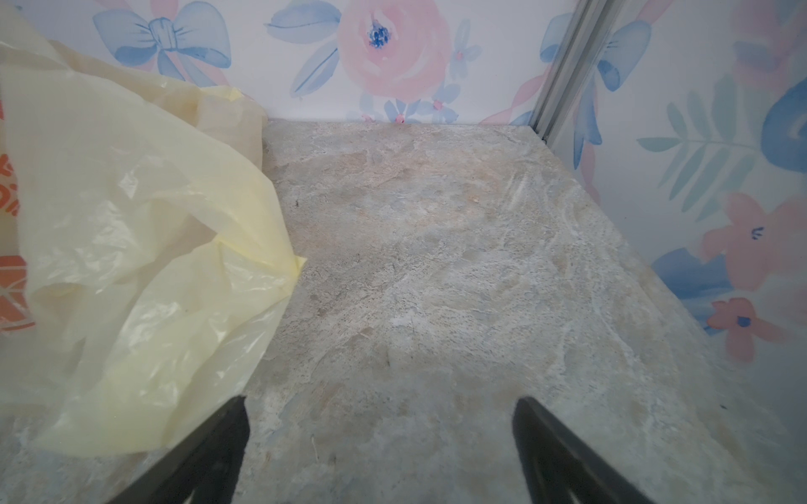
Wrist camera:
Operator: What's the image-vertical offset of the plastic bag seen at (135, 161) from the gripper's line in the wrist camera, in centimeters? Round it. Spell it out.
Robot: Seven centimetres up.
Operator: The plastic bag on the left side of the tool? (yes/no)
Robot: Yes.
Operator: Going 12 centimetres along the direction the fingers point: short of the plastic bag still? (yes/no)
Robot: No.
